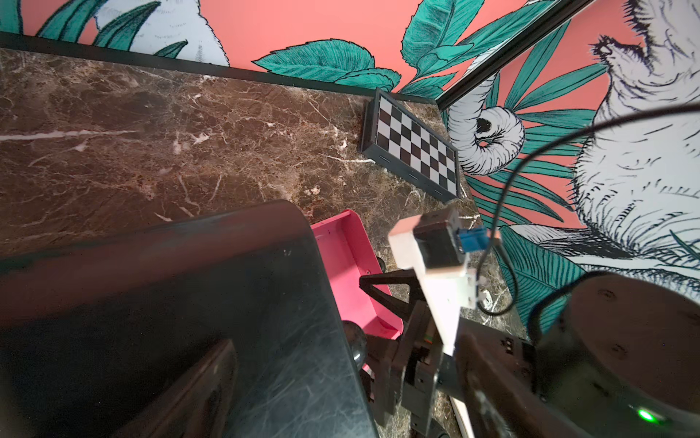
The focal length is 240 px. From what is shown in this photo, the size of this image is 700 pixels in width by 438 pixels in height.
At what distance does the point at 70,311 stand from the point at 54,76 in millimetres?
293

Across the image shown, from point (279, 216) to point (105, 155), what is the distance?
239 millimetres

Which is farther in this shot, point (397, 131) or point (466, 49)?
point (466, 49)

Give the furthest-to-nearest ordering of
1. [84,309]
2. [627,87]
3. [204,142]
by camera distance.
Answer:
[627,87], [204,142], [84,309]

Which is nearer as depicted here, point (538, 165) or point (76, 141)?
point (76, 141)

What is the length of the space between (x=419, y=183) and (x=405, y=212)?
0.07 metres

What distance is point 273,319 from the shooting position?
112 millimetres

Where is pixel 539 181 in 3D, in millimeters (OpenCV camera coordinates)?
(475, -70, 594)

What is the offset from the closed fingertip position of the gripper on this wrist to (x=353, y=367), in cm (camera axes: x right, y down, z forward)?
(0.5, 2.4, 3.1)

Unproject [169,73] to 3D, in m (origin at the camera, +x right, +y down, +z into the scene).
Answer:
(-0.213, -0.159, 0.299)

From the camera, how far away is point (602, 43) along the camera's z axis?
476 mm

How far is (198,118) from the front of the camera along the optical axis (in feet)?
1.00

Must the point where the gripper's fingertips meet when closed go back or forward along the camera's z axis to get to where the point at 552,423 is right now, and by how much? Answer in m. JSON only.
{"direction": "back", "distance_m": 0.039}

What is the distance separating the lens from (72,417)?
0.07m

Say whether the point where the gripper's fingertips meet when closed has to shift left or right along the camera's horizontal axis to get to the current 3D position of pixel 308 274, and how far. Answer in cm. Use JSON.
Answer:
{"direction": "left", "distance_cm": 1.8}

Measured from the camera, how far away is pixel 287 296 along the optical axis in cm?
11.8

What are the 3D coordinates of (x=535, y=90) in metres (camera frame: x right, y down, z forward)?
(0.447, -0.266, 0.569)

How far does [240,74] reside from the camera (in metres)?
0.37

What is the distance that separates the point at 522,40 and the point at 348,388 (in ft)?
2.44

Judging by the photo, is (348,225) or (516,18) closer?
(348,225)

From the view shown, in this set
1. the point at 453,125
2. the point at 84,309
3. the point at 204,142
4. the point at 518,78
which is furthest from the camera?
the point at 453,125

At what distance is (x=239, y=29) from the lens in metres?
0.33

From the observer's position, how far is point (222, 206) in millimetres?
292

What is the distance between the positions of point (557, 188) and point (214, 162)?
0.71m

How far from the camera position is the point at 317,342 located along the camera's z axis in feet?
0.39

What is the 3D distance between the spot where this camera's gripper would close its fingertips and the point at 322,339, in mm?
29

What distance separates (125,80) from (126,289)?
0.964 feet
